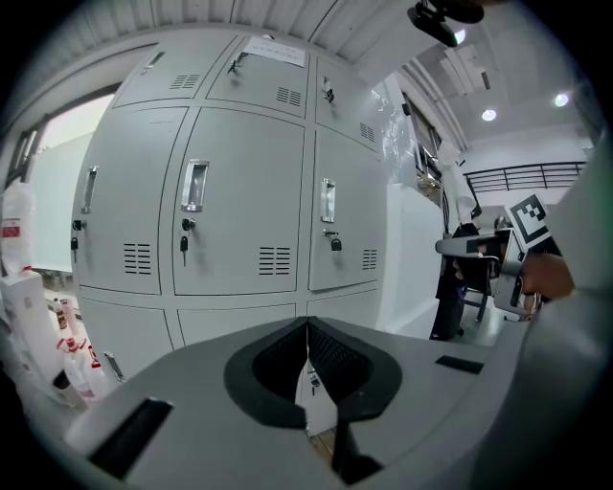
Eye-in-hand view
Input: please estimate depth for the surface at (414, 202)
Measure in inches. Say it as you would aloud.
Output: Eighteen inches.
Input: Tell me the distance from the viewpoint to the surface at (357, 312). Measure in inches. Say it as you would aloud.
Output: Seventeen inches.
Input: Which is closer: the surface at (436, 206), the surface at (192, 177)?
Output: The surface at (192, 177).
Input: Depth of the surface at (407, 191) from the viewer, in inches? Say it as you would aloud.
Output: Seventeen inches.
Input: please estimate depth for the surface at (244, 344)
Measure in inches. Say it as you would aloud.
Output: Three inches.
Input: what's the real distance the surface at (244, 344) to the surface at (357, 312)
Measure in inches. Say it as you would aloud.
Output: Seventeen inches.
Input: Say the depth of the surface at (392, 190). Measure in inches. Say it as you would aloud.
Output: Seventeen inches.
